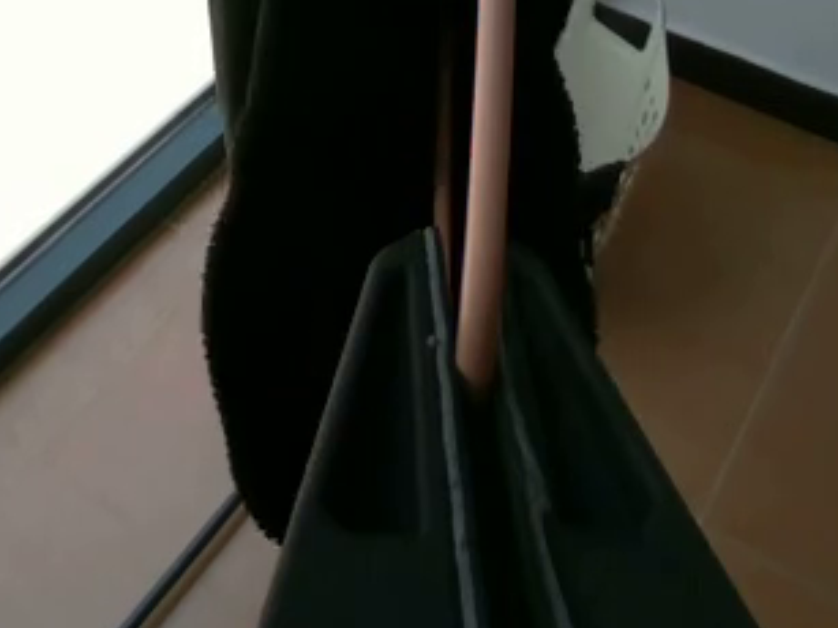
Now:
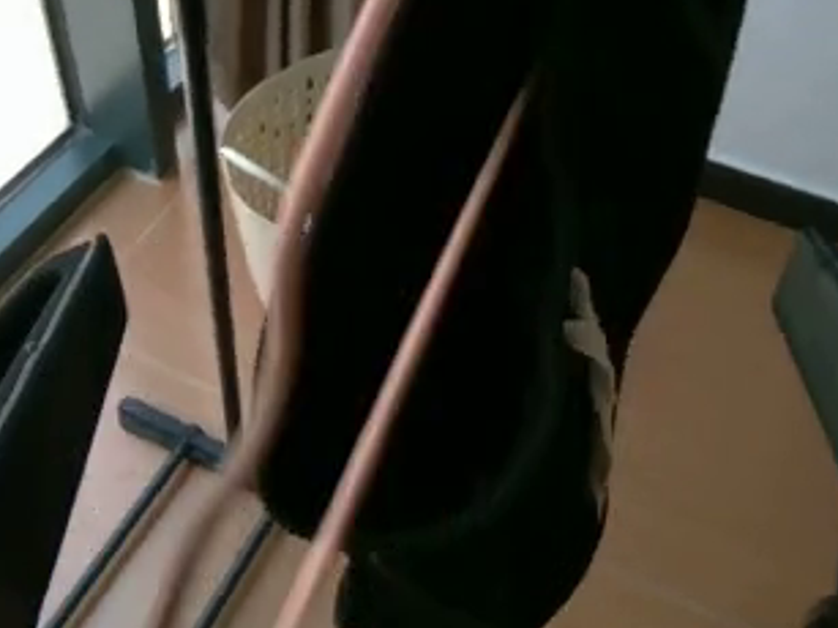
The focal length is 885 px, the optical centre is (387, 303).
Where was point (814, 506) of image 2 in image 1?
out of view
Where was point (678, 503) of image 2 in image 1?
[837, 497]
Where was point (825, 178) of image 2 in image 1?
out of view
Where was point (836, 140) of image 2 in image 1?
out of view
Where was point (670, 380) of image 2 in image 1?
out of view
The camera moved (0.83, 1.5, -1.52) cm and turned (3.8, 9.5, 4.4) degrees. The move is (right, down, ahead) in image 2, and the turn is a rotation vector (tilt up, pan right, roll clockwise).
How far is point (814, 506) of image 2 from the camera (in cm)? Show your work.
In image 1: out of view, so can't triangulate
Estimated depth ≈ 130.1 cm
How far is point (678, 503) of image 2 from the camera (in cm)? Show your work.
In image 1: (837, 497)
Lens distortion: small
Corrected for the turn = (837, 497) rotated by (-3.8, -9.5, -4.4) degrees = (685, 516)
Shift in y = 516 − 503 = 13 px
Pixels from centre = 516 − 303 = 213 px
Depth = (focal length × move down − pixels from centre × move ahead) / shift = (885 × 1.5 − 213 × (-1.52)) / 13 = (1327.5 − (-323.76)) / 13 = 1651.26 / 13 = 127.0 cm
